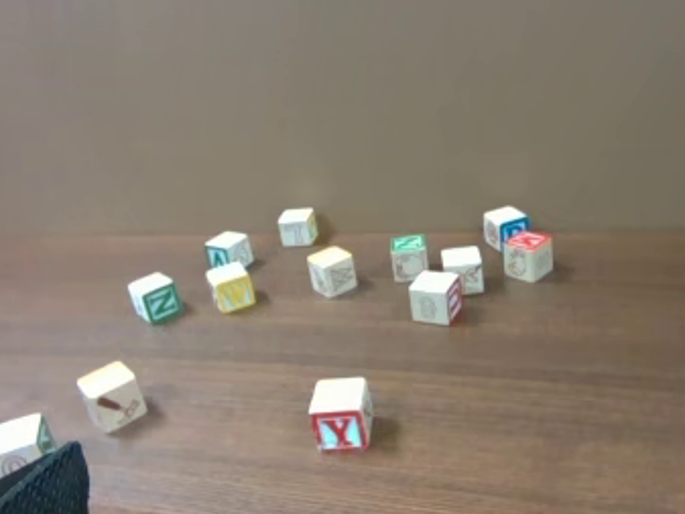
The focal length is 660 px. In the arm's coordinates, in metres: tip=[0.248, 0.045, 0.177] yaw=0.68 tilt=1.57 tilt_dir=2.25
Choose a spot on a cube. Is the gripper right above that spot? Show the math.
Cube: at (342, 399)
Where the gripper would land: below the picture
Gap right in the picture ≈ -0.057 m
Gap up in the picture ≈ 0.238 m
Picture right, in the arm's axes = (cos(yaw), sin(yaw)) = (cos(0.68), sin(0.68)) = (0.778, 0.629)
Picture up, in the arm's axes = (-sin(yaw), cos(yaw)) = (-0.629, 0.778)
Move = gap right · picture right + gap up · picture up = -0.057 · (0.778, 0.629) + 0.238 · (-0.629, 0.778) = (-0.194, 0.149) m
Target = tip + move = (0.248, 0.045) + (-0.194, 0.149) = (0.054, 0.194) m
Length of the move = √((-0.194)² + 0.149²) = 0.245 m
Lined up (within 0.02 m)? 0.245 ≥ 0.02, so no
